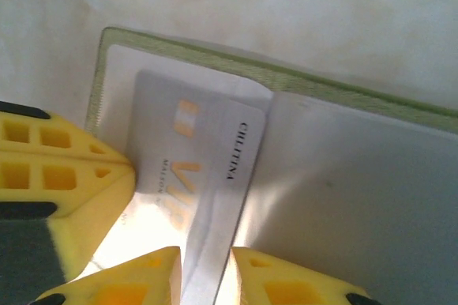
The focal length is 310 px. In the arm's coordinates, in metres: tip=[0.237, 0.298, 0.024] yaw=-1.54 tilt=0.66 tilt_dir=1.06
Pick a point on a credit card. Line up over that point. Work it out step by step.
Credit card: at (213, 181)
Spot straight below the gripper: (226, 247)
Gap right in the picture ≈ -0.005 m
Gap up in the picture ≈ 0.022 m
Picture right, in the arm's axes = (cos(yaw), sin(yaw)) = (cos(-1.54), sin(-1.54)) = (0.031, -1.000)
Picture up, in the arm's axes = (-sin(yaw), cos(yaw)) = (1.000, 0.031)
Move = gap right · picture right + gap up · picture up = -0.005 · (0.031, -1.000) + 0.022 · (1.000, 0.031) = (0.022, 0.006) m
New position = tip + move = (0.237, 0.298) + (0.022, 0.006) = (0.259, 0.304) m
Distance to move = √(0.022² + 0.006²) = 0.023 m
Lined up already (within 0.02 m)? 0.023 ≥ 0.02, so no
